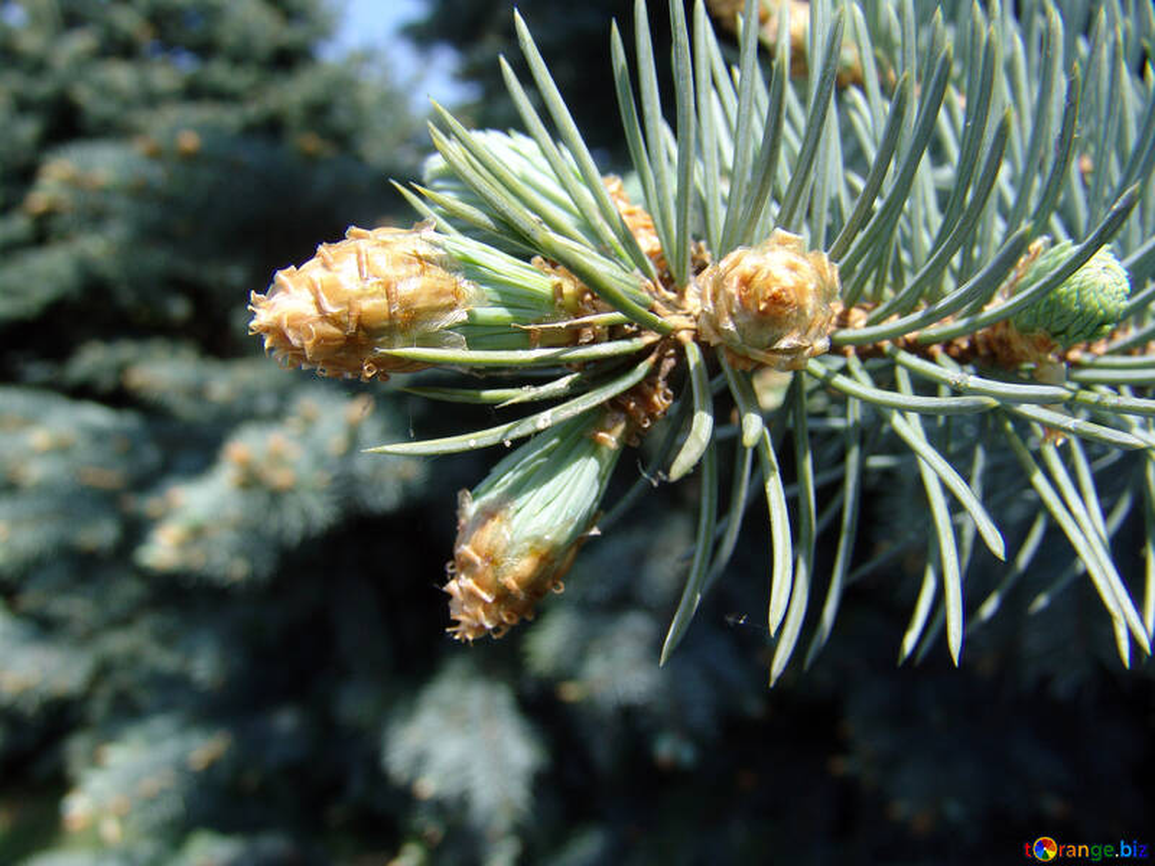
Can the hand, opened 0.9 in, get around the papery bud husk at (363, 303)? Yes
